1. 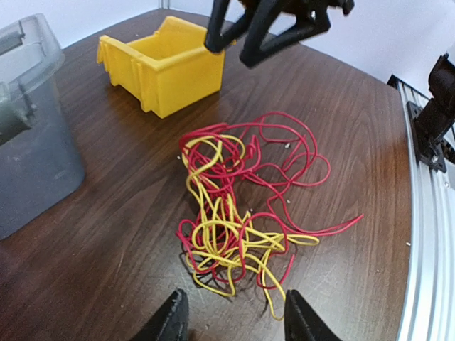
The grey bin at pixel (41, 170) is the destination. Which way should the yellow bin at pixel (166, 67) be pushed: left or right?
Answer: Left.
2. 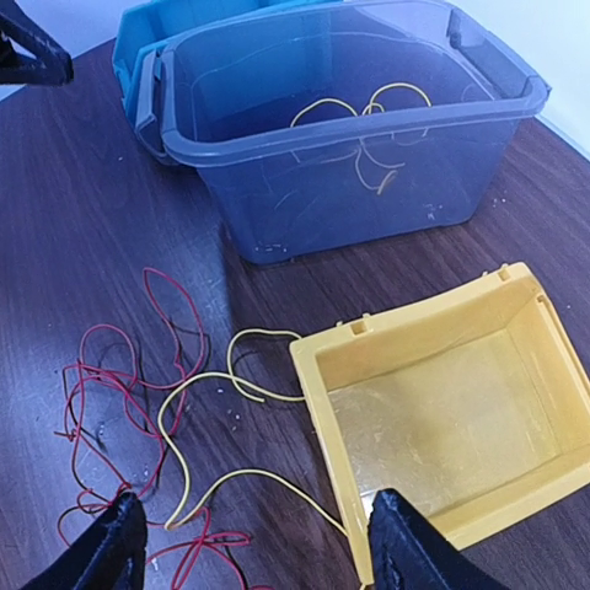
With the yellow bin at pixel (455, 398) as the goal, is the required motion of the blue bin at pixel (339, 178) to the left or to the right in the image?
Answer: Right.
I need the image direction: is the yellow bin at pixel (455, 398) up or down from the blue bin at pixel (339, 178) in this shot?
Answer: Down.
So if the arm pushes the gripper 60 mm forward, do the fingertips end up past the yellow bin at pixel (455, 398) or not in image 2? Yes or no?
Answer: No.
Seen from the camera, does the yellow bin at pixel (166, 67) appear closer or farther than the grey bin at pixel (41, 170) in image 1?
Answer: Farther.
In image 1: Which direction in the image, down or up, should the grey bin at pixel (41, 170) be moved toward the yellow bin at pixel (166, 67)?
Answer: Up.
